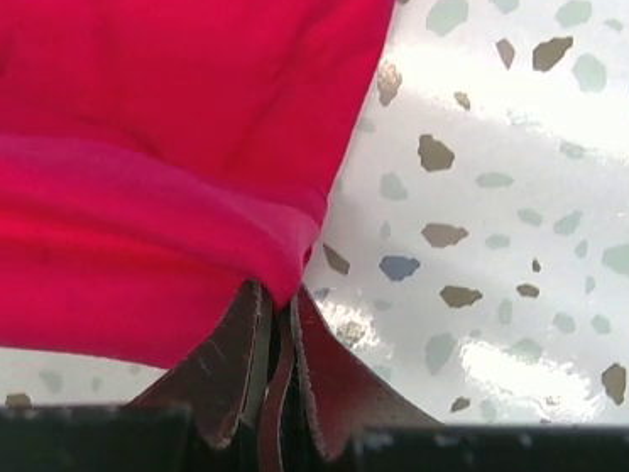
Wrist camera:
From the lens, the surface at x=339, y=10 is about 30 cm away.
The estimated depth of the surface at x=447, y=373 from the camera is 33 cm.
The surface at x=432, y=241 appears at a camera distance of 32 cm.
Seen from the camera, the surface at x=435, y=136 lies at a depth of 32 cm.
